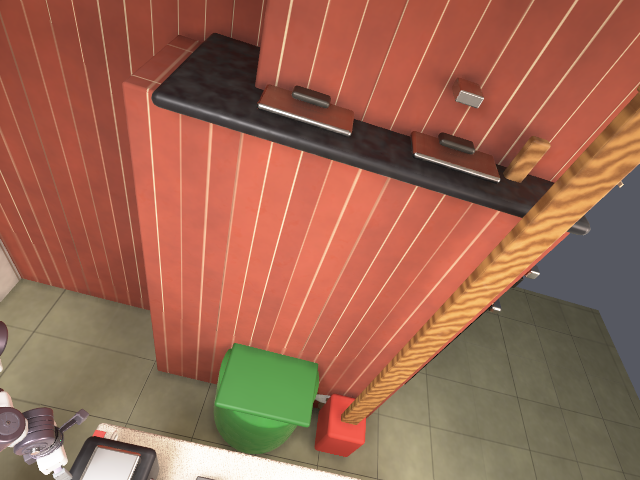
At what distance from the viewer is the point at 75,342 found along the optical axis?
6.955 feet

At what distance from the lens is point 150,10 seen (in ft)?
3.647

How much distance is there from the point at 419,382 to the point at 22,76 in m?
2.579

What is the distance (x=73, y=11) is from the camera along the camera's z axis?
1.142 m

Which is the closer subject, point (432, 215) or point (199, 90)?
point (199, 90)

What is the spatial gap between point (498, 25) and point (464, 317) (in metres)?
0.777

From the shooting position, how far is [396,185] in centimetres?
101.7

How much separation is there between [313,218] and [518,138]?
23.43 inches

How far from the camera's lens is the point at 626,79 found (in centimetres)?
85.1

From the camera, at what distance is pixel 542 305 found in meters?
3.322

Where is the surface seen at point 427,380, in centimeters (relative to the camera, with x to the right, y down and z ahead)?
(72.4, 94.7, 253.8)

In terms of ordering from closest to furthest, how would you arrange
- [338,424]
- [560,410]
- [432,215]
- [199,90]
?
[199,90] → [432,215] → [338,424] → [560,410]

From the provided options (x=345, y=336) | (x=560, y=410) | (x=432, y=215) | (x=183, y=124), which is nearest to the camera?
(x=183, y=124)

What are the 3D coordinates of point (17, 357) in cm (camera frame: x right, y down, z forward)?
(-160.3, 62.3, 199.6)

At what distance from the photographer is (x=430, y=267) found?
4.033ft

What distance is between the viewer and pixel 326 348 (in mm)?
1698

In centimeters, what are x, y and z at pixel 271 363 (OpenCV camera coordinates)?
(-22.5, 57.4, 175.1)

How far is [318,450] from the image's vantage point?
203.4 cm

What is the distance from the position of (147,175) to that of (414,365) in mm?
1118

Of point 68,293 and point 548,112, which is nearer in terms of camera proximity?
point 548,112

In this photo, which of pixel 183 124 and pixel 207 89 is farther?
pixel 183 124

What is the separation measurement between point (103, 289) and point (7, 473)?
0.944 meters

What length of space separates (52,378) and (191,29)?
1.893 m
